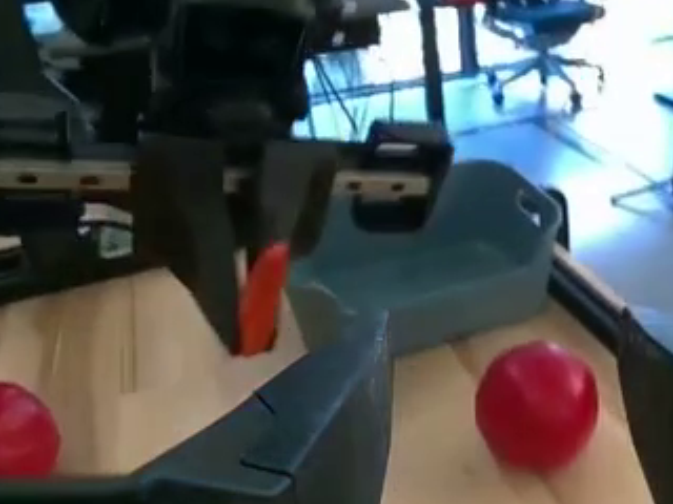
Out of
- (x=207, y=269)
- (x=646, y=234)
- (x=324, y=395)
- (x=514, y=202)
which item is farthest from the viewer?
(x=646, y=234)

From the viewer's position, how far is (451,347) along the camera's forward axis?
483 millimetres

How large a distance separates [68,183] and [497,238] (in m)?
0.38

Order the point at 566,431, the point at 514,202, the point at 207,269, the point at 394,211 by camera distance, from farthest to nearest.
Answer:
the point at 514,202 > the point at 566,431 > the point at 394,211 > the point at 207,269

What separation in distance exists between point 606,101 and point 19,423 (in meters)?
3.62

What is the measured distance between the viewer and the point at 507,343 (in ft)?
1.55

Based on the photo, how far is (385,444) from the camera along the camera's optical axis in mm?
97

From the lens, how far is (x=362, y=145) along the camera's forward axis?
0.946ft

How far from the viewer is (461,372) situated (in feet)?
1.50

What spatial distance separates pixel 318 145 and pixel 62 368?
1.158ft

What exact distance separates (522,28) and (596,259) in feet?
5.28

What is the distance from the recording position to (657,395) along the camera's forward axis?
3.35 inches

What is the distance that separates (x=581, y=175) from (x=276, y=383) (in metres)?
2.88

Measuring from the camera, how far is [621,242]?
2.25 meters

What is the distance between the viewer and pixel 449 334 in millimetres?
481

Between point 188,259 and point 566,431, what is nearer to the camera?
point 188,259

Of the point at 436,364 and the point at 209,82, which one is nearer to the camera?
the point at 209,82

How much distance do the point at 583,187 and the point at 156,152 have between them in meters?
2.63

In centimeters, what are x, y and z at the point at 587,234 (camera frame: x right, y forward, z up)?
(89.9, 233.3, 6.2)

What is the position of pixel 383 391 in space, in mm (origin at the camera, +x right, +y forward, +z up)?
(7, 95, -19)

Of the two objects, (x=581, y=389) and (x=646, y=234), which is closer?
(x=581, y=389)

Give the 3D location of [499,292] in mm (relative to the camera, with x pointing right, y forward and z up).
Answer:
(116, 474, -29)

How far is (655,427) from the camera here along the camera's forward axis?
0.281 ft
